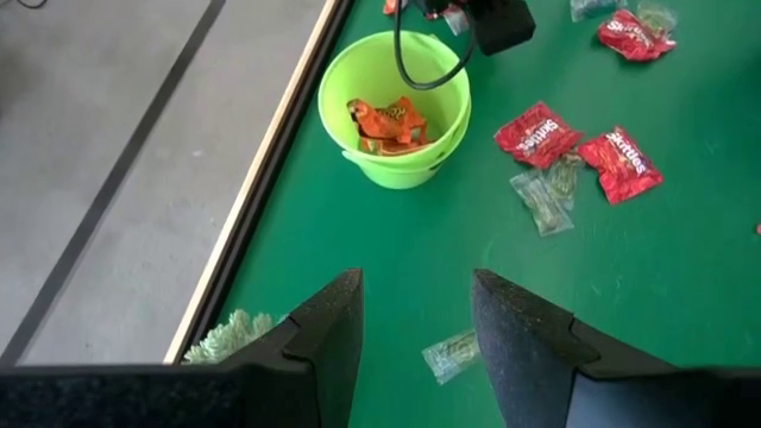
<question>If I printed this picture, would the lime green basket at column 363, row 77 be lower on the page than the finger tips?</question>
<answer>No.</answer>
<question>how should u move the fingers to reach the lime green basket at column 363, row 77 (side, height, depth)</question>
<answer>It's 3.5 cm left, 5.6 cm up and 35.9 cm forward.</answer>
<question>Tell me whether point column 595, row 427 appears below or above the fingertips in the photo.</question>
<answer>In the photo, point column 595, row 427 is below the fingertips.</answer>
